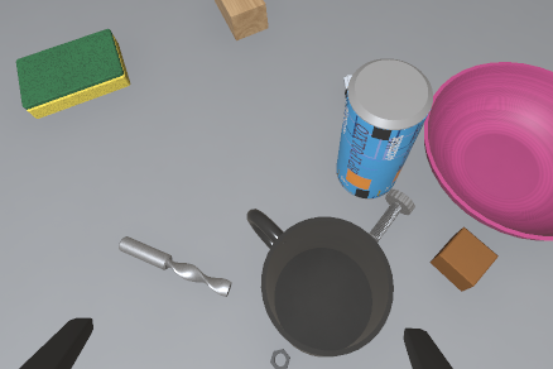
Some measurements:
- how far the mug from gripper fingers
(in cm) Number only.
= 22.2
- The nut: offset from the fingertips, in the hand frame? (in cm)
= right: 1.0, then down: 15.4, then forward: 14.6
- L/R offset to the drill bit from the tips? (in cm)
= left: 8.6
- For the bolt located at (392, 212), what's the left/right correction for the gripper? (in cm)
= right: 9.4
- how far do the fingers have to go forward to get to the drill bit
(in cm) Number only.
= 19.1
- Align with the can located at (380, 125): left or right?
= right
